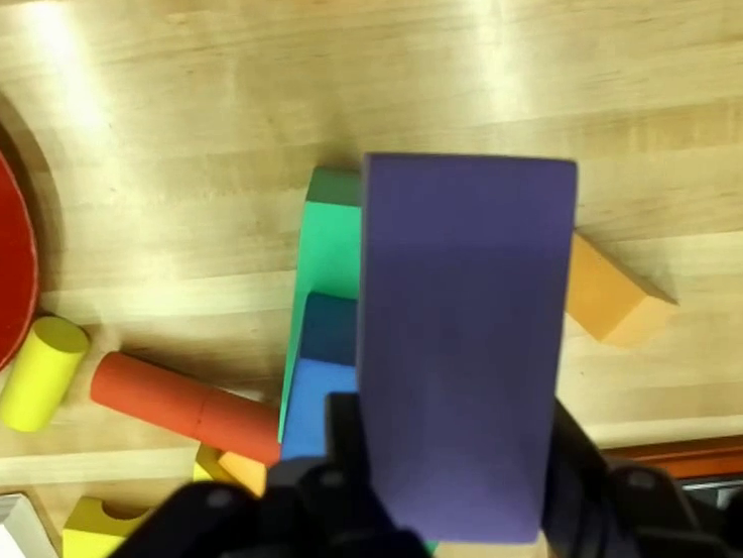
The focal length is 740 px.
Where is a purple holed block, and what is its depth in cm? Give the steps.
Location: (468, 332)
Edges: (454, 541), (471, 156)
Span in pixels = sqrt((471 - 454)**2 + (541 - 156)**2) = 385 px
Actual span ~ 7.4 cm
Depth = focal length * actual span / span in pixels = 740 * 7.4 / 385 = 14.2 cm
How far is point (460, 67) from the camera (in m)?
0.412
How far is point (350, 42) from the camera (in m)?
0.411
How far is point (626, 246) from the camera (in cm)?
45.3
